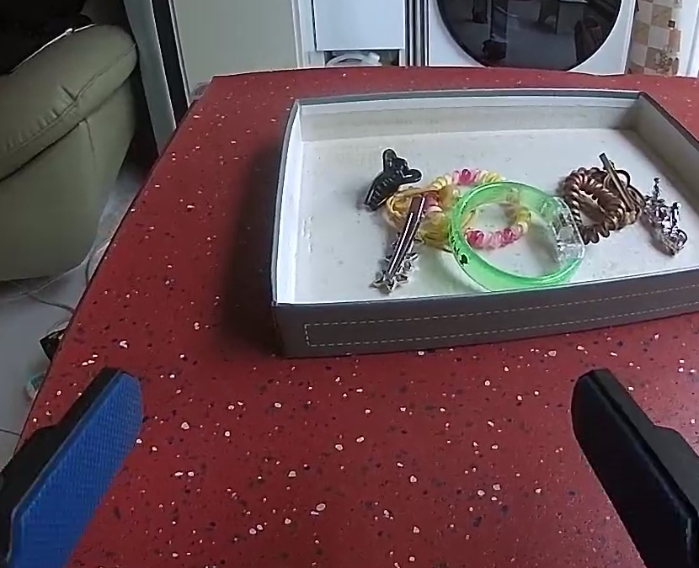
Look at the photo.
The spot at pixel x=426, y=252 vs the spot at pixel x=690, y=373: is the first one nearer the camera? no
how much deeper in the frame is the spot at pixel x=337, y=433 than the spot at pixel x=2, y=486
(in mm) 144 millimetres
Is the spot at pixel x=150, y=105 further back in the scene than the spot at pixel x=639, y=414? yes
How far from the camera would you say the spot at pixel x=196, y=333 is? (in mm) 258 millimetres
